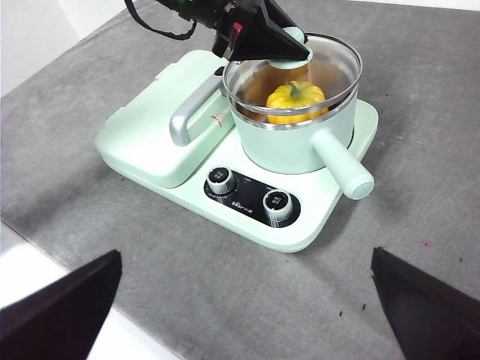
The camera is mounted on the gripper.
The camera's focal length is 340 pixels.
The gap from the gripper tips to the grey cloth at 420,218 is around thirty-seven centimetres.
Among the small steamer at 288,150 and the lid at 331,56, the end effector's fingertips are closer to the small steamer.
